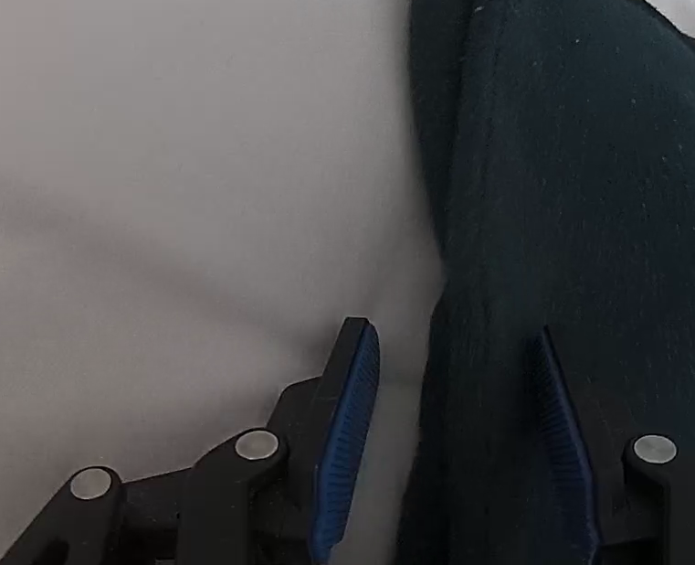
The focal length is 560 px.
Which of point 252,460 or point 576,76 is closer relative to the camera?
point 252,460

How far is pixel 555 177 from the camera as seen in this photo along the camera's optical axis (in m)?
0.15

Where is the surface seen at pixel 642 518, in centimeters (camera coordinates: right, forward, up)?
(3.9, 6.7, -3.5)

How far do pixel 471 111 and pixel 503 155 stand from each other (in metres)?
0.01

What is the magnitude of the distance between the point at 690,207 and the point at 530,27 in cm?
8.4

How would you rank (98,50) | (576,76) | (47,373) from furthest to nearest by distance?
(576,76), (98,50), (47,373)

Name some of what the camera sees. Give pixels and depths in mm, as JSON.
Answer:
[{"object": "white bed", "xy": [58, 20], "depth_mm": 119}, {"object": "dark green folded garment", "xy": [670, 267], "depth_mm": 154}]

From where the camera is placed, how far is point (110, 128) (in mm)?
117

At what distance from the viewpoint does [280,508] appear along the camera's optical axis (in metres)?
0.08

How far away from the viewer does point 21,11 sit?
11.6 cm

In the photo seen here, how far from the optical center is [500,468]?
11.5 cm

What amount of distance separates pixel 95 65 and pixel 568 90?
14.4 centimetres

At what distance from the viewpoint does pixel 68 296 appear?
0.10 metres

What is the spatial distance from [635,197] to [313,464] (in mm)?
135

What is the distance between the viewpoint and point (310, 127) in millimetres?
136

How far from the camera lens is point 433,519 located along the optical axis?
0.11m

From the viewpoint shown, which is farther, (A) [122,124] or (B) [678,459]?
(A) [122,124]

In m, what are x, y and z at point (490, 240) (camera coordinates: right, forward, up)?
(0.035, 0.135, 0.010)
